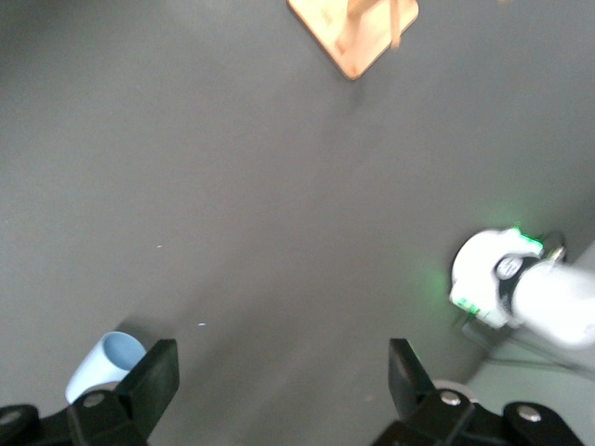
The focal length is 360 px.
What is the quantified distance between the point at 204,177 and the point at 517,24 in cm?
61.3

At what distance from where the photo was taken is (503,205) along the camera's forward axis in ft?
2.37

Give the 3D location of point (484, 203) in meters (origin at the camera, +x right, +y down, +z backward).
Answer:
(0.366, -0.042, -0.709)

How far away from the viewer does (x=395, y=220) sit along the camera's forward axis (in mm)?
670

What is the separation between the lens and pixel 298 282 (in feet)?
2.14

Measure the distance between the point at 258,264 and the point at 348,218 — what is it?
0.18 metres

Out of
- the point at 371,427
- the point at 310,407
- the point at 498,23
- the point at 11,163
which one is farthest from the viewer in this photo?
the point at 371,427

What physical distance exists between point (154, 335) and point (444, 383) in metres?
0.62

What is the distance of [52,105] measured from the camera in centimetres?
49.7

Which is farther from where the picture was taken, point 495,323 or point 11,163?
point 495,323

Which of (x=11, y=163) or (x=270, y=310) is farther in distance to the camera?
(x=270, y=310)

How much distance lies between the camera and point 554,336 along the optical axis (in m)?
0.51

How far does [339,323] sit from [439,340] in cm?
23.9

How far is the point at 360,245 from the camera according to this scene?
66.4 cm

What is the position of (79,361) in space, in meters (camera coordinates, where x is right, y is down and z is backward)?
(-0.365, 0.228, -0.590)

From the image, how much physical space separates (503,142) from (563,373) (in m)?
0.46

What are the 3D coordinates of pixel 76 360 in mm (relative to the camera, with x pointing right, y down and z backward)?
(-369, 224, -588)

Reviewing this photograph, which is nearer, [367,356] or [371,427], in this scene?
[367,356]

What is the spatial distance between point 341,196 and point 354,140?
9.8 centimetres

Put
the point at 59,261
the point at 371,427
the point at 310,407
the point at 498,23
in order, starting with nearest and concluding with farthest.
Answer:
the point at 59,261 < the point at 498,23 < the point at 310,407 < the point at 371,427

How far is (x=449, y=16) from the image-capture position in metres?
0.60

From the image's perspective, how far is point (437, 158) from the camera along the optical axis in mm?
660

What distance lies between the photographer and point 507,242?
2.302 ft
